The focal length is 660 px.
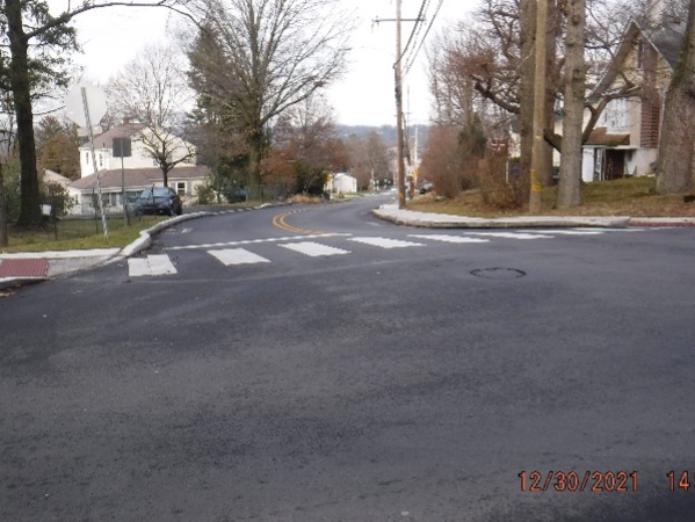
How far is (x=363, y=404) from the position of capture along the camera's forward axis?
168 inches

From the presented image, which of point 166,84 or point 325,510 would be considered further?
point 166,84

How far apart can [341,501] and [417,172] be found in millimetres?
57939

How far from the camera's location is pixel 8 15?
59.2 ft

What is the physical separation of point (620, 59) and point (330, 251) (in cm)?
2392

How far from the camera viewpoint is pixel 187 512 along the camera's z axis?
3063 millimetres

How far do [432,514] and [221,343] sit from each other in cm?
323

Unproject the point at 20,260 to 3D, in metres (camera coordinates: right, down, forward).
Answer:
(-5.80, -0.01, 11.59)

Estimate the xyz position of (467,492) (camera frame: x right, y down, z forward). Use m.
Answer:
(0.56, 1.09, 3.13)

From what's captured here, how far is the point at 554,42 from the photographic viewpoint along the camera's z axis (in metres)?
29.0

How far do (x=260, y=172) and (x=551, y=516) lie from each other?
52427 millimetres

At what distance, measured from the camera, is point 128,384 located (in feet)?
15.9

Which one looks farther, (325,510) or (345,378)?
(345,378)

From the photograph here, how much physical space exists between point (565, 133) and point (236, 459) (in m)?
18.3

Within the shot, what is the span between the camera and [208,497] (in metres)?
3.18

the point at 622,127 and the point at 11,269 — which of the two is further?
the point at 622,127

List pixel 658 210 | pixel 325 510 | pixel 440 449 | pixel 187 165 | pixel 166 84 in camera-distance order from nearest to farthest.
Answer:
pixel 325 510 → pixel 440 449 → pixel 658 210 → pixel 166 84 → pixel 187 165

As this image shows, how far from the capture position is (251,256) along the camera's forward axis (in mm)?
11901

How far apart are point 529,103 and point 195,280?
18134mm

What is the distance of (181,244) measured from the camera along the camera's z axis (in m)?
16.0

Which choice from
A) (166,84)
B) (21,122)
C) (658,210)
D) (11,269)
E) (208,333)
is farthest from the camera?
(166,84)

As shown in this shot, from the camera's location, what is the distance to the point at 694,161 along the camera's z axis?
1696cm

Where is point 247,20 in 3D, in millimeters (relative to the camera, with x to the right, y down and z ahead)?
(-6937, -16725, 44880)
